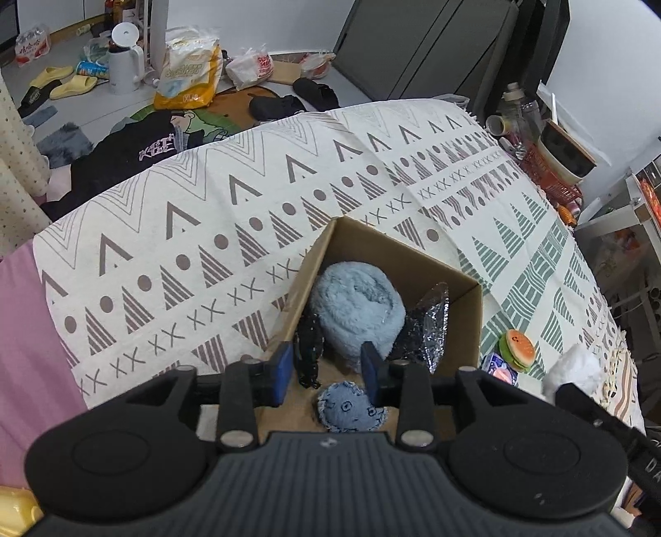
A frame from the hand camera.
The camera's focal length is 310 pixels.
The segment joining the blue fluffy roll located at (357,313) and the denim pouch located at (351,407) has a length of 8.3 cm.
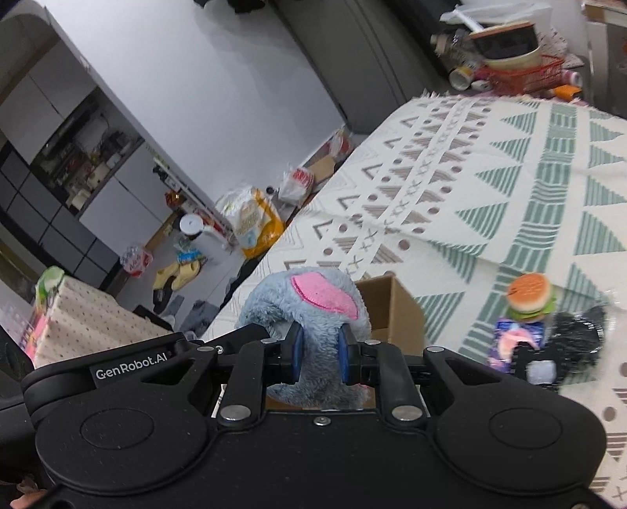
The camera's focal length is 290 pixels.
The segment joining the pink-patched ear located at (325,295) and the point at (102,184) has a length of 249.9 cm.
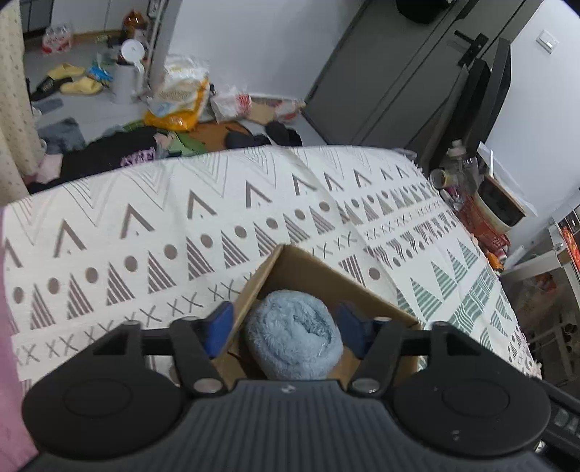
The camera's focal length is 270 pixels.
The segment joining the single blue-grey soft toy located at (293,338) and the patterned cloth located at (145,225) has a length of 20.1 cm.
